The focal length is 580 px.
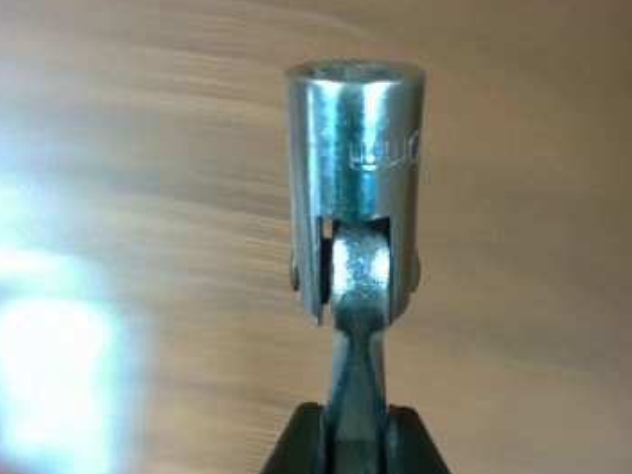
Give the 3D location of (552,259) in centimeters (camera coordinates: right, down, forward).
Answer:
(13.4, 1.3, 32.1)

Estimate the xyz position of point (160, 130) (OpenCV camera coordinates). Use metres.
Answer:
(-0.092, -0.064, 0.353)

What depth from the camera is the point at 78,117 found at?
35.9 centimetres

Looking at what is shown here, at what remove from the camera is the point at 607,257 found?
319 millimetres

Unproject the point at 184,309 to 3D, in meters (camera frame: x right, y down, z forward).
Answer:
(-0.072, 0.040, 0.330)

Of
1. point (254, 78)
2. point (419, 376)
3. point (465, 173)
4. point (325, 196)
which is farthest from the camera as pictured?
point (254, 78)

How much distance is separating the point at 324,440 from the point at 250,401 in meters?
0.246

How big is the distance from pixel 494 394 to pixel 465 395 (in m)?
0.015

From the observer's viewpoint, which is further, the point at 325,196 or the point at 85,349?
the point at 85,349

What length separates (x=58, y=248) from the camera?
0.342 metres

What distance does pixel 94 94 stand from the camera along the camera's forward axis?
36.2 centimetres

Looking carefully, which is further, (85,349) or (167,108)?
(167,108)

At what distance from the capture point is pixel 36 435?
0.321 meters

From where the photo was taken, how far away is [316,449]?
0.077 m

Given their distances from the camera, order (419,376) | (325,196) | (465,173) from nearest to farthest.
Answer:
(325,196) < (419,376) < (465,173)

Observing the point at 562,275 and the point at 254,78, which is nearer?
the point at 562,275

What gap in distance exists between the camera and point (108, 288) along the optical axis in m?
0.335

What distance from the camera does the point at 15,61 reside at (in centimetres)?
37.0

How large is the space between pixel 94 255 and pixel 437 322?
0.646 ft

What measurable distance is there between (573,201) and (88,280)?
0.280m

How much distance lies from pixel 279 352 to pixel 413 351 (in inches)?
2.88

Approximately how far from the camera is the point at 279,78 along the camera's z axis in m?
0.355

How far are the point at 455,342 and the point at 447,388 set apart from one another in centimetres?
2.5
